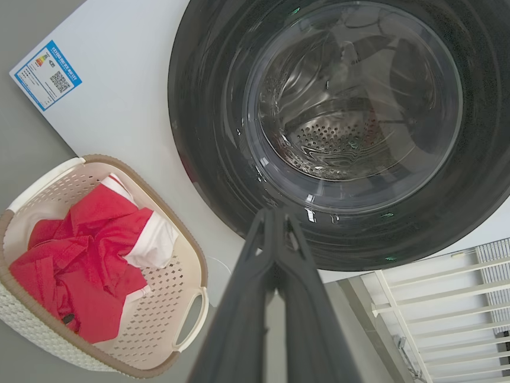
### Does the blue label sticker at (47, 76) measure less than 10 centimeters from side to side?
yes

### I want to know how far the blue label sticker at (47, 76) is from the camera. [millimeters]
394 millimeters.

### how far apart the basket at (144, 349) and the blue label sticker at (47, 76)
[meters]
The distance is about 0.392 meters.

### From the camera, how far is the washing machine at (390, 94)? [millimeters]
Roughly 381 millimeters.

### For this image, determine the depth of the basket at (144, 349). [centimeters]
The camera is 36.3 centimeters from the basket at (144, 349).

